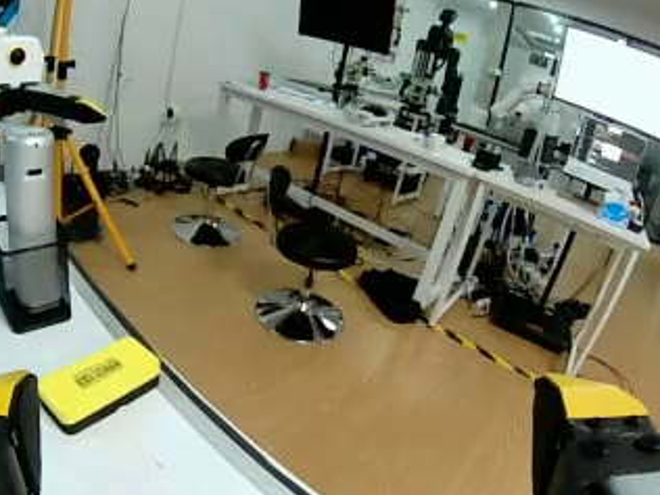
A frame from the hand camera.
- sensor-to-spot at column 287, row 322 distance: 1.8 metres
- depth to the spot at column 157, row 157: 2.9 metres
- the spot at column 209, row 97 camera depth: 3.1 metres
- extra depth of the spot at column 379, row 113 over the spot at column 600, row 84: 0.6 metres
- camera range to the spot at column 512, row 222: 2.8 metres
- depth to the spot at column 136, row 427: 0.3 metres
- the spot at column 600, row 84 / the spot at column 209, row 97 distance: 2.6 metres
